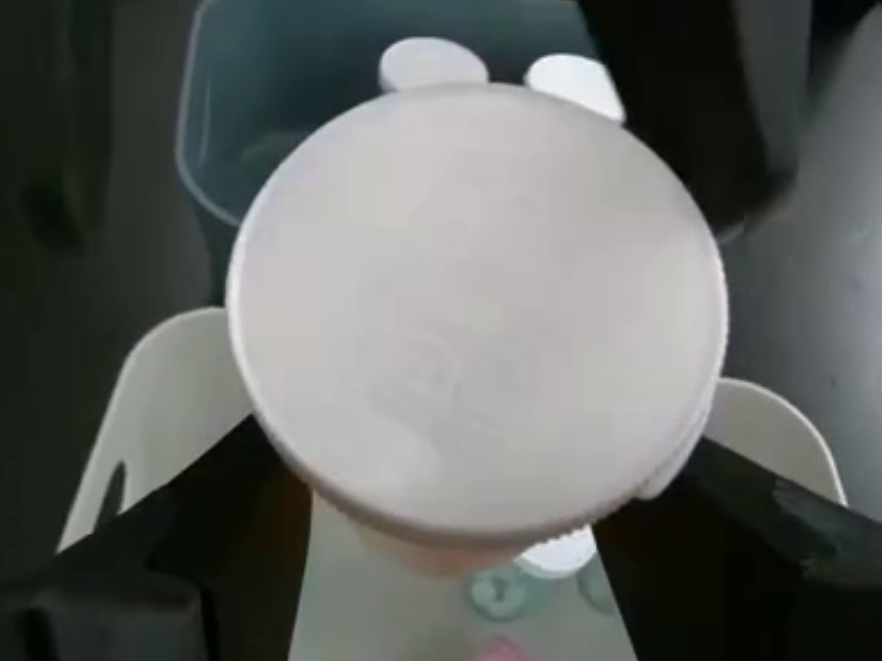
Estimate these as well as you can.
[request] Is the white cap @ (477, 289) small enough across to fit between gripper fingers set to 1.7 centimetres? Return JSON.
[reply] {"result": false}
[request] The white cap @ (477, 289) doesn't move. Which direction in the frame, up or down, does the blue bin @ (293, 35) have to travel to reach it? Return JSON.
[reply] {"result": "down"}
[request] Which side of the image would the blue bin @ (293, 35) move toward on its way to the white cap @ (477, 289), the left or the right? Return JSON.
[reply] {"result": "right"}
[request] From the camera's point of view, does the blue bin @ (293, 35) need to move closer or farther to get to the white cap @ (477, 289)? Return JSON.
[reply] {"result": "closer"}
